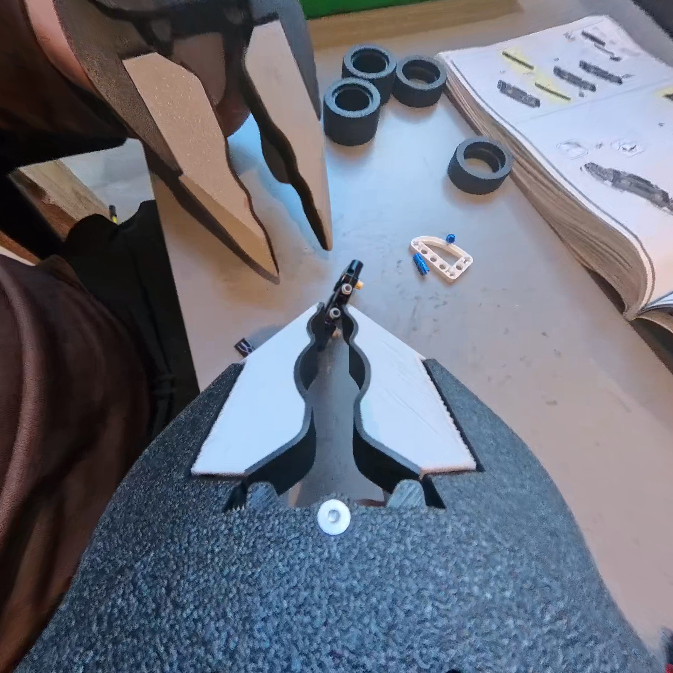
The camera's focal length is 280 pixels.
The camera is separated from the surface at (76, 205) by 28.8 inches.
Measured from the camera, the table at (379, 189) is 8.4 inches away.
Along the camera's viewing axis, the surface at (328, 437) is 6.2 inches out.
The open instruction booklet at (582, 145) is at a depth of 7.8 inches.
